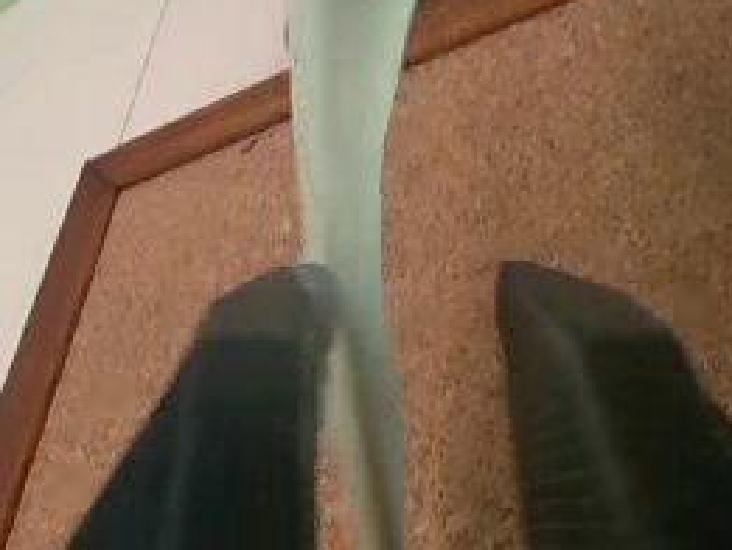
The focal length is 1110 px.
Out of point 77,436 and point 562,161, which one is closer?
point 562,161

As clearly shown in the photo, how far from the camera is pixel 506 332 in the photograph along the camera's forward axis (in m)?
0.097

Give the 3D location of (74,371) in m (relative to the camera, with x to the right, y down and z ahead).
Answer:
(-0.067, 0.022, 0.255)

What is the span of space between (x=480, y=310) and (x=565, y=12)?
0.074m

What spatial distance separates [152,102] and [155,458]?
29.1 centimetres

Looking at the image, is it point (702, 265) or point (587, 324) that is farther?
point (702, 265)

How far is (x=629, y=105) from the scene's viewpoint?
0.203 meters

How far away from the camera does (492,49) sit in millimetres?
237

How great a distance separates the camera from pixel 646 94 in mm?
202

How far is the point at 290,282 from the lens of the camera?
0.095m

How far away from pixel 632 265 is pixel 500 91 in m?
0.061

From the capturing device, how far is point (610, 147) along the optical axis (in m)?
0.199

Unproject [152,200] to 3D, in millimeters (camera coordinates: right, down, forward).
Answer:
(-55, -19, 282)

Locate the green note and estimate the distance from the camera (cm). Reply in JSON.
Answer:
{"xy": [343, 110], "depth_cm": 9.3}

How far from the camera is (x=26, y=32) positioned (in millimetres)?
464

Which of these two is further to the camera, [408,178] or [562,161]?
[408,178]

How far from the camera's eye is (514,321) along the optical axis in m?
0.094
